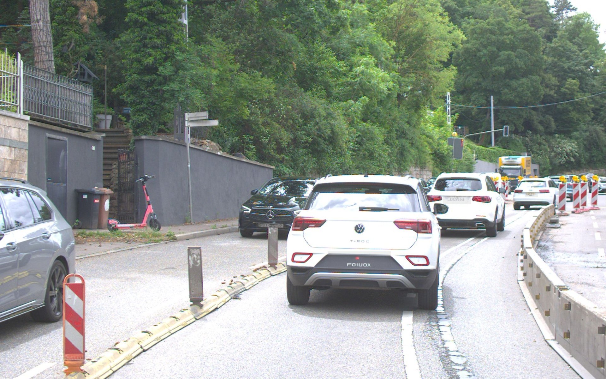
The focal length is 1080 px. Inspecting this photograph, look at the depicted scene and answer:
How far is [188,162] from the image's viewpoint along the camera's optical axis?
27997 millimetres

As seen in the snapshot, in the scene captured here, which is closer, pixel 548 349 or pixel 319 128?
pixel 548 349

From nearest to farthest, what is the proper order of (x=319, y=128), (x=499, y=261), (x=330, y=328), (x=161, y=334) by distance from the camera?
(x=161, y=334) < (x=330, y=328) < (x=499, y=261) < (x=319, y=128)

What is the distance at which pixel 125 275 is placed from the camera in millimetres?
16029

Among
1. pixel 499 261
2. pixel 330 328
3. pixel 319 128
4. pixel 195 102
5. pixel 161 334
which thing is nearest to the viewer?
pixel 161 334

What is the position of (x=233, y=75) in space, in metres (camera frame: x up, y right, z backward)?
(3.49, -2.15, -34.40)

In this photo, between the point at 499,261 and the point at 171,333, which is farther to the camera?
the point at 499,261

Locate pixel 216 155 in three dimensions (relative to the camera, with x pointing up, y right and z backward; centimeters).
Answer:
(82, -235, -3012)

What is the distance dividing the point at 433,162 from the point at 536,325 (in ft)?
199

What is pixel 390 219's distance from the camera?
11.7 metres

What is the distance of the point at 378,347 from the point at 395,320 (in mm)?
1898

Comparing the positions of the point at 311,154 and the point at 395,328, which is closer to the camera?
the point at 395,328

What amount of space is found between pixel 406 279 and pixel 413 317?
0.77 meters

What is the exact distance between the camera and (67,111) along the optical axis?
2412 cm

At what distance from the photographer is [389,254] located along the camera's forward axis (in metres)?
11.6

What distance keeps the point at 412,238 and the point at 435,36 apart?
62.8 metres

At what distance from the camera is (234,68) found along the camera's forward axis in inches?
1361

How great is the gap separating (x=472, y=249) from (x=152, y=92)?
10.0m

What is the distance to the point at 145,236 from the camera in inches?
902

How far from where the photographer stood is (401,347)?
10.0 meters

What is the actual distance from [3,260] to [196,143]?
22.7 m

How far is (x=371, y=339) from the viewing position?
10.4 metres

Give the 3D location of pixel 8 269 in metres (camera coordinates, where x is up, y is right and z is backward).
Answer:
(-0.72, -2.54, -9.40)
